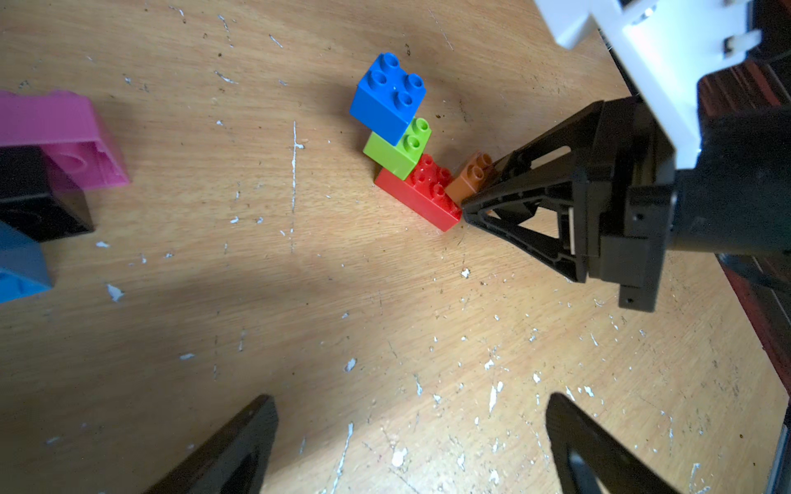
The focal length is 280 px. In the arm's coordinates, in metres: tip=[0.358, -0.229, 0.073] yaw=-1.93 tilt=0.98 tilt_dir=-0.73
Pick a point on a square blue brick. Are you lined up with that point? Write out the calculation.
Square blue brick: at (391, 93)
Where the gripper would land if lowered straight down: (347, 397)
Offset right in the image ≈ -0.007 m, after correcting for the viewing angle (in raw pixels, the point is right of the landing spot)
Offset up in the image ≈ 0.139 m
Image right, in the arm's axes = (cos(yaw), sin(yaw)) = (cos(-1.93), sin(-1.93)) = (-0.352, -0.936)
Image up, in the arm's axes = (-sin(yaw), cos(yaw)) = (0.936, -0.352)
Move = offset right × image right + offset up × image up = -0.007 × (-0.352, -0.936) + 0.139 × (0.936, -0.352) = (0.133, -0.042) m
Goal = tip + move = (0.358, -0.229) + (0.133, -0.042) = (0.491, -0.271) m
Length of the move = √(0.133² + (-0.042)²) = 0.139 m
Lined up (within 0.02 m)? 0.139 ≥ 0.02, so no
